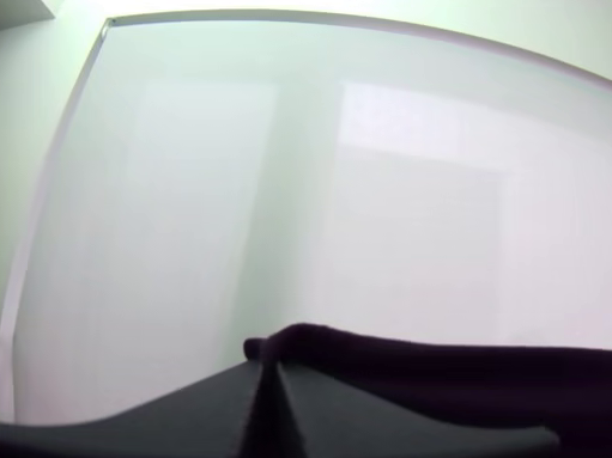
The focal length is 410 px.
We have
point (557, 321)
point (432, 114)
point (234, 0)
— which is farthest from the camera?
point (234, 0)

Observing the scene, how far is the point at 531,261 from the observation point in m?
0.704

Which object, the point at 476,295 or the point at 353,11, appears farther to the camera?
the point at 353,11

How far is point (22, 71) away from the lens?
0.939 metres

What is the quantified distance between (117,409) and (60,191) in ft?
1.615

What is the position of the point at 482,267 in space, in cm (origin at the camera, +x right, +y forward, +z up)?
(32.5, 71.0, -6.5)

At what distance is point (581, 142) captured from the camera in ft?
2.502

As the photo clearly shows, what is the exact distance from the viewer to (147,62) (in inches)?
34.89

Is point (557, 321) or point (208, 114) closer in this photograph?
point (557, 321)

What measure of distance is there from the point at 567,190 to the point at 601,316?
0.866 feet

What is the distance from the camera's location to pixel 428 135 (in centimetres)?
78.5

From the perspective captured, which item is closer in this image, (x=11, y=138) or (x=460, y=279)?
(x=460, y=279)

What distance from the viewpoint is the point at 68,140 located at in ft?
2.764

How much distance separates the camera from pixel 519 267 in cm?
70.3

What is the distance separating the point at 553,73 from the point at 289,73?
2.087ft

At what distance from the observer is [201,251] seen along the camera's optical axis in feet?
2.462

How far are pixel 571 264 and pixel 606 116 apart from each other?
407mm

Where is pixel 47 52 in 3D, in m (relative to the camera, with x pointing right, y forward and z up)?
(-0.730, 0.949, 0.536)

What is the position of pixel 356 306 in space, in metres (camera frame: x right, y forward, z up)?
(0.089, 0.708, -0.134)

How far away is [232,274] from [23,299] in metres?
0.488

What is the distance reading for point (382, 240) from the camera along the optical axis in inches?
28.94

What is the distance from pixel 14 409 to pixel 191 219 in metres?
0.585

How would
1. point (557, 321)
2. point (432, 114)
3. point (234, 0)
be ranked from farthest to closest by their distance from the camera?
point (234, 0) → point (432, 114) → point (557, 321)
